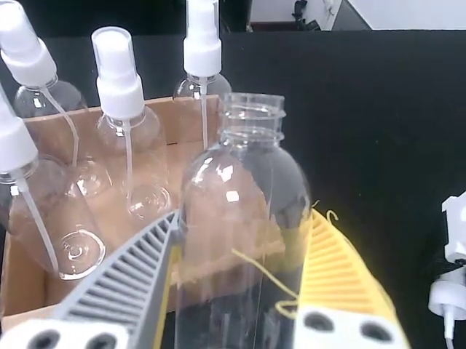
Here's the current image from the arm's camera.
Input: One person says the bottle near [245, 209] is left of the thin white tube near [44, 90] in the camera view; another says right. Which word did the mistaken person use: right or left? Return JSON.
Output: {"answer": "left"}
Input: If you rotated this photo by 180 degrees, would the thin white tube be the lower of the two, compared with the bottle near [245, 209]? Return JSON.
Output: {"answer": "yes"}
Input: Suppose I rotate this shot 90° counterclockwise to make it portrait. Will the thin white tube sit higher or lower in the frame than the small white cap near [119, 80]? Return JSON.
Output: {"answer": "lower"}
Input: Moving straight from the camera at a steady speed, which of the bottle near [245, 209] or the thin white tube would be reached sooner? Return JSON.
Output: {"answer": "the bottle"}
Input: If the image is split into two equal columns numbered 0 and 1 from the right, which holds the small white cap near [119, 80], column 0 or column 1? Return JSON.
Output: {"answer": "column 1"}
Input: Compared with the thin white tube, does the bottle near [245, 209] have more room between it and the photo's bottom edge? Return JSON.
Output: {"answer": "no"}
